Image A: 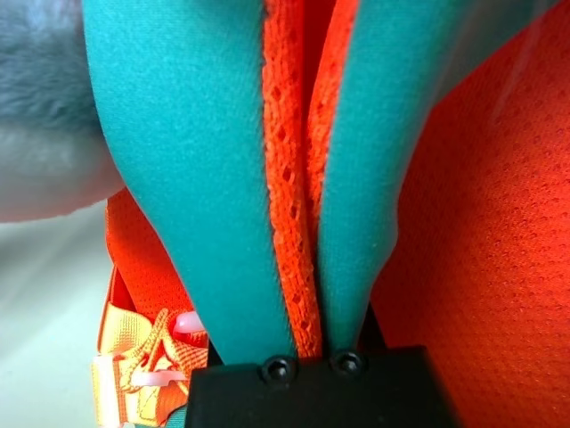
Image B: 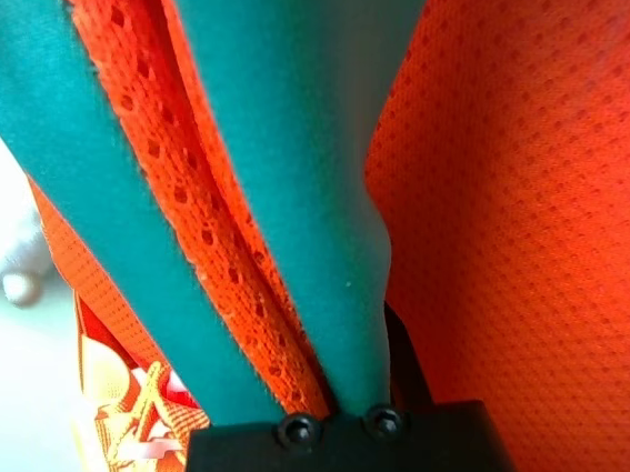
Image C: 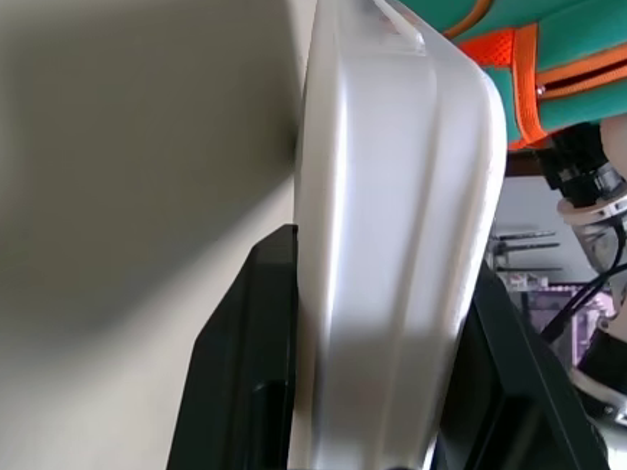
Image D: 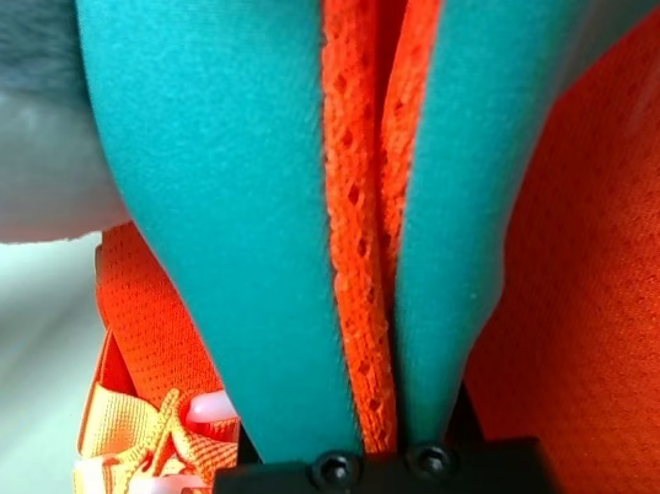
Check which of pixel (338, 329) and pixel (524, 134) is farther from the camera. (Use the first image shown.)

pixel (524, 134)

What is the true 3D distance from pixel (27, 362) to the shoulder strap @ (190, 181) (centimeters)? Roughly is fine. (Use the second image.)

~28 cm

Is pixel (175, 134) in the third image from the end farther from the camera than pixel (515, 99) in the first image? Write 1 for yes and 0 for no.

0

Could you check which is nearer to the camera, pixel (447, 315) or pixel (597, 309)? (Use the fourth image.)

pixel (447, 315)

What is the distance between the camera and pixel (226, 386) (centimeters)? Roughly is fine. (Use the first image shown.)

~7 cm

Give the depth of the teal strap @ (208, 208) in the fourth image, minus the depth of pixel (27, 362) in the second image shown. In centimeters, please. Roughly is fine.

-21 cm

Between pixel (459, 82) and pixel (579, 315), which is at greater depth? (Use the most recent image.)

pixel (579, 315)

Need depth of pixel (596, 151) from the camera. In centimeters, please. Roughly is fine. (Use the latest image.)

~13 cm

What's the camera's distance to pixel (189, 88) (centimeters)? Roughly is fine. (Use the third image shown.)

~18 cm

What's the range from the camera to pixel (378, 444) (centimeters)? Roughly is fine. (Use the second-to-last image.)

~10 cm

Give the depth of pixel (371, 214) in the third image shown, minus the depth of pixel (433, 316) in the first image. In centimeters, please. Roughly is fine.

-6 cm

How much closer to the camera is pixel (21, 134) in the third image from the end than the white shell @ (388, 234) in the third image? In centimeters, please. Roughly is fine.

3 cm

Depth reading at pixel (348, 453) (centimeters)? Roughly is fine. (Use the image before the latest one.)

~10 cm

